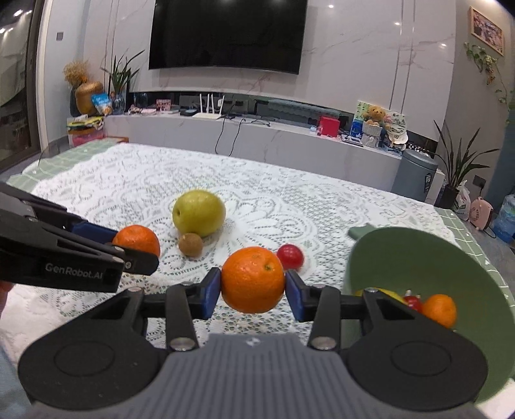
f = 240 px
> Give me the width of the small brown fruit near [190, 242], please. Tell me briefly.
Maybe 2.8 centimeters.
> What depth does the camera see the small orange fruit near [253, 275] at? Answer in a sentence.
The small orange fruit near [253, 275] sits about 13.0 centimeters away.
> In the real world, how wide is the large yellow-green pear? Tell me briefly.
6.3 centimeters wide.
